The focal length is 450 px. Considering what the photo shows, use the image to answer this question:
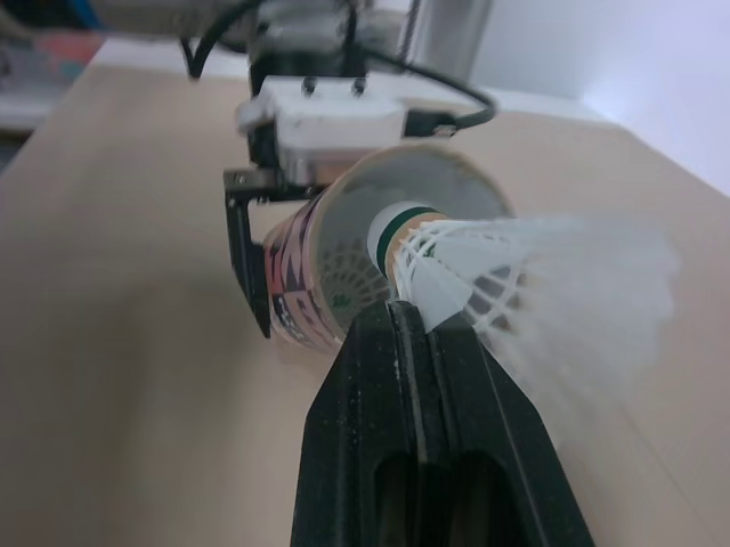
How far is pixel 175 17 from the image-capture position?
0.234 meters

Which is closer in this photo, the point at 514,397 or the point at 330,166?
the point at 514,397

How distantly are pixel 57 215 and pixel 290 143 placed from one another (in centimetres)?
21.0

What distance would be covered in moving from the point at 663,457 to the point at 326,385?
0.254m

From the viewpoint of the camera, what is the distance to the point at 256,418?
202mm

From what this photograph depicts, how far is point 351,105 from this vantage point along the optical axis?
16.2cm

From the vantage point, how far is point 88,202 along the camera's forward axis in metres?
0.300

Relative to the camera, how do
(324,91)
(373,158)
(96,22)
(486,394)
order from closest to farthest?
(486,394) → (373,158) → (324,91) → (96,22)

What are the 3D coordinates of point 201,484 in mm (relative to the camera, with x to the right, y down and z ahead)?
(-65, 83, 175)

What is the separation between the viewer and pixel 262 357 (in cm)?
22.8

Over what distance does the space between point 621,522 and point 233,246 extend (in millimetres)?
217

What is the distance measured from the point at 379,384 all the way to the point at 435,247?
4.9cm

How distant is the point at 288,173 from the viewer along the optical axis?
0.563ft

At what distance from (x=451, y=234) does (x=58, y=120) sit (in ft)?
1.343

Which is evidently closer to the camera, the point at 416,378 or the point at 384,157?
the point at 416,378

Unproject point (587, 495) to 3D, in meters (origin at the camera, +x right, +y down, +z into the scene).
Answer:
(0.106, 0.106, 0.214)

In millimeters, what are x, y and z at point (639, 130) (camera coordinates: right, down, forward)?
(433, -229, 713)

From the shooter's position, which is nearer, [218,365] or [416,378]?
[416,378]

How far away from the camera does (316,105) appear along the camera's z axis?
0.521 feet

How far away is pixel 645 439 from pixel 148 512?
24.8cm

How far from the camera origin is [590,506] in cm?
21.0

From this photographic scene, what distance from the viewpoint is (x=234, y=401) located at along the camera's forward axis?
0.206 meters

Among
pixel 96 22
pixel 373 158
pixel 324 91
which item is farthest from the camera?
pixel 96 22
